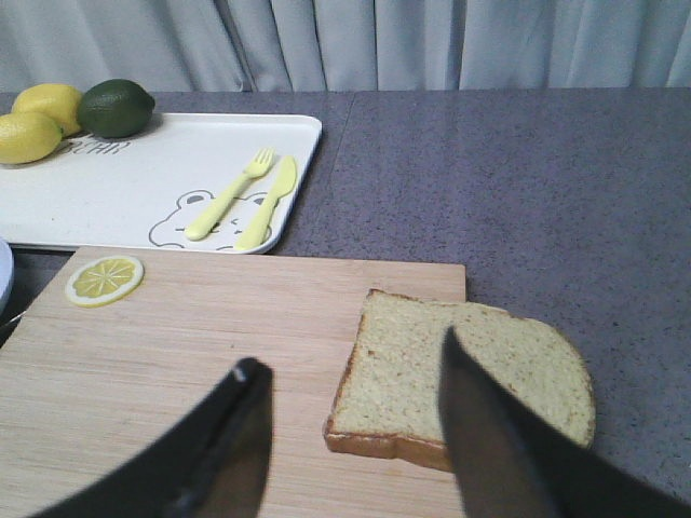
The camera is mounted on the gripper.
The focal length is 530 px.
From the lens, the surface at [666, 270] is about 0.419 metres away.
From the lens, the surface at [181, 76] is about 0.769 metres away.
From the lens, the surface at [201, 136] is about 0.646 metres away.
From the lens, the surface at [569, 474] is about 0.076 metres away.
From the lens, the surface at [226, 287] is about 0.413 metres away.
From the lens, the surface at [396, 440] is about 0.289 metres away.
